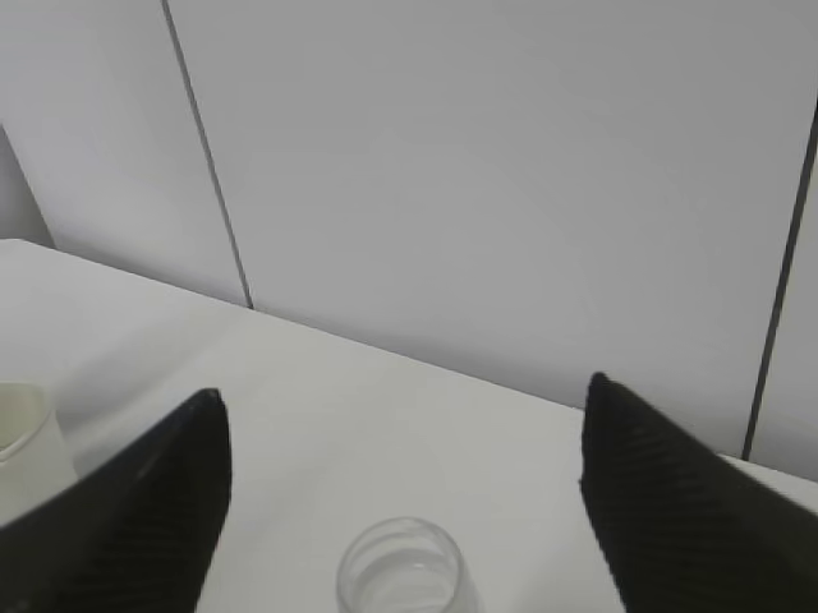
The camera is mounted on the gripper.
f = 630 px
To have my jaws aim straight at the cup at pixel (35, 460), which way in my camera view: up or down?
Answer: down
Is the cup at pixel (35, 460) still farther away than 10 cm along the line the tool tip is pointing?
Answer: yes
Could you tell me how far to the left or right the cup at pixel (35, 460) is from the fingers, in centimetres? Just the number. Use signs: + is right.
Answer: -19.1
